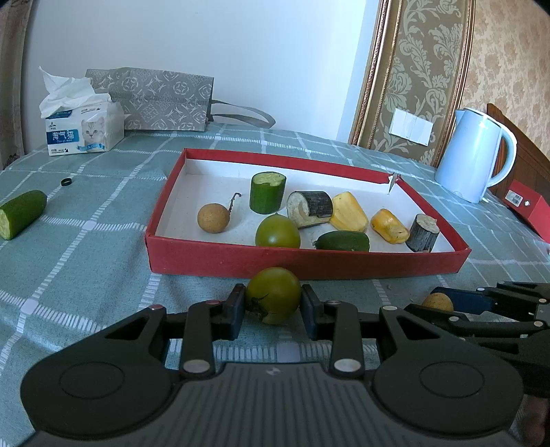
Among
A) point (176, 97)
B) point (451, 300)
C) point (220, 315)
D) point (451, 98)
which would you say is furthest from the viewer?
point (451, 98)

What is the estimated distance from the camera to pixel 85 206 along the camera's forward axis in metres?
0.223

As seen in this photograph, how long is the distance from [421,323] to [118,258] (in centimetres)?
20.2

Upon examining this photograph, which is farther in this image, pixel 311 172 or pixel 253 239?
pixel 311 172

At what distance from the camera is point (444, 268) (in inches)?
8.93

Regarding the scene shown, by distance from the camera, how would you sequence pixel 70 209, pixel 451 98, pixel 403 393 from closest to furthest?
1. pixel 403 393
2. pixel 70 209
3. pixel 451 98

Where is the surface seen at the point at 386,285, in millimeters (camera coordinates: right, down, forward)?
(100, 50, 209)

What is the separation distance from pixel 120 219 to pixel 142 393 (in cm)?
21.2

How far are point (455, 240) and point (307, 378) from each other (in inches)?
11.34

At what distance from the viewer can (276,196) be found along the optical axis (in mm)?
253

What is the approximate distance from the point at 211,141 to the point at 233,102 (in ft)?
1.197

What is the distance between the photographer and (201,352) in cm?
6.7

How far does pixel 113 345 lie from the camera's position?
61 millimetres

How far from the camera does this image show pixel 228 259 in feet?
0.565

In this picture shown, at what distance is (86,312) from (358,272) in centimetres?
20.6

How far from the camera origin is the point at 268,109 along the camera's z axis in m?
0.761

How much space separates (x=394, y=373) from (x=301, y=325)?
110 mm

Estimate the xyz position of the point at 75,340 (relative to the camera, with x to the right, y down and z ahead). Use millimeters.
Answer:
(-119, 67, 110)

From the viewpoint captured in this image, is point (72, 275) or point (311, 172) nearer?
point (72, 275)

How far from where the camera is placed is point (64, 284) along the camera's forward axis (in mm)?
140

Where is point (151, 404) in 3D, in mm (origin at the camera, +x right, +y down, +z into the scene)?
(-27, 39, 43)

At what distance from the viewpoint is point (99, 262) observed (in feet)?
0.551

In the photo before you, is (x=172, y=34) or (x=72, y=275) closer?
(x=72, y=275)
